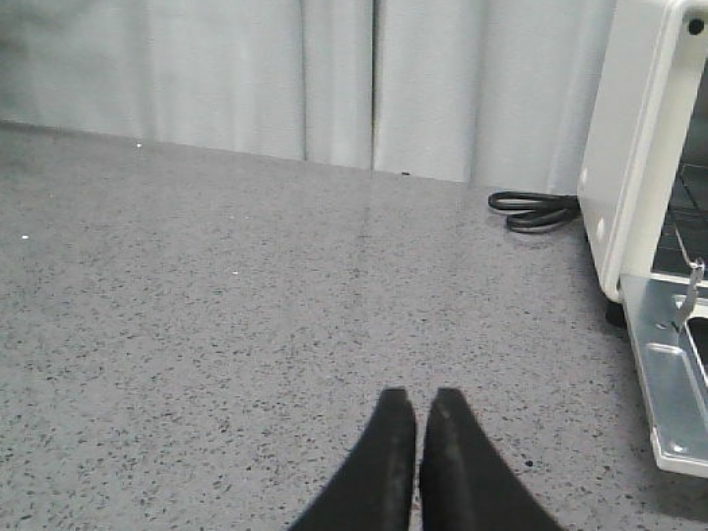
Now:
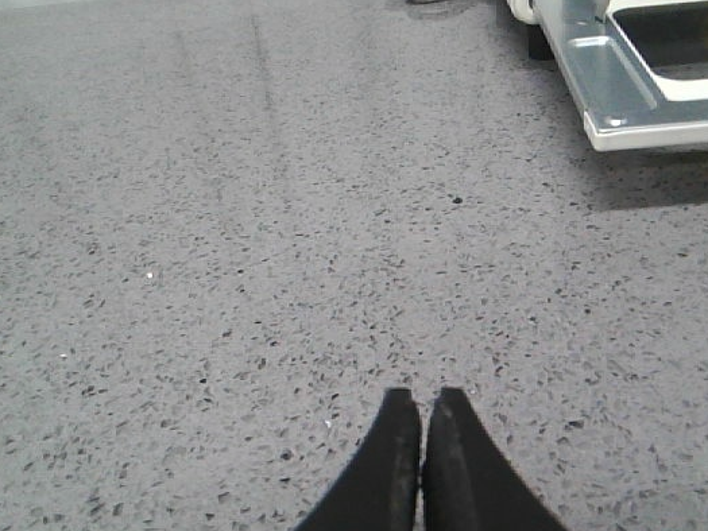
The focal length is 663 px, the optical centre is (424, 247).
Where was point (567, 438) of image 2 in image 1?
out of view
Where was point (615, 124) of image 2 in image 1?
[678, 450]
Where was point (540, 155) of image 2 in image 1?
[605, 434]
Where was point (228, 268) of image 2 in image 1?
hidden
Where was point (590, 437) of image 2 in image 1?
out of view
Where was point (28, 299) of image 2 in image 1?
[168, 464]
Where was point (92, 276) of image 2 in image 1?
[221, 455]
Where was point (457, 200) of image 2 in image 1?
[529, 461]
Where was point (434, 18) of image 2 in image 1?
[527, 251]
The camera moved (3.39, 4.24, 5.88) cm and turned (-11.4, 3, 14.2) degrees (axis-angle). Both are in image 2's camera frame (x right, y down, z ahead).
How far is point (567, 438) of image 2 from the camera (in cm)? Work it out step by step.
Match in image 1: out of view, so can't triangulate
Estimated depth ≈ 16.4 cm
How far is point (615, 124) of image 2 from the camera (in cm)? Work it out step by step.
Match in image 1: (678, 450)
Lens distortion: small
Without the rotation = (678, 450) rotated by (11.4, -3, -14.2) degrees = (656, 251)
Parallax in y = 251 − 124 = 127 px
Pixels from centre = 251 − 247 = 4 px
Depth = (focal length × move down − pixels from centre × move ahead) ÷ parallax = (663 × 4.24 − 4 × 5.88) ÷ 127 = (2811.12 − 23.52) ÷ 127 = 2787.6 ÷ 127 = 21.9 cm
